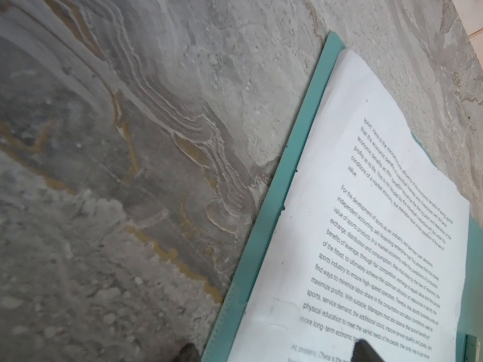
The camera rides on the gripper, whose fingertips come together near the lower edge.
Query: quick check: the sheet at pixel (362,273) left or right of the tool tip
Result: Right.
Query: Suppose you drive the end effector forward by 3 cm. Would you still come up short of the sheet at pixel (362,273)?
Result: Yes.
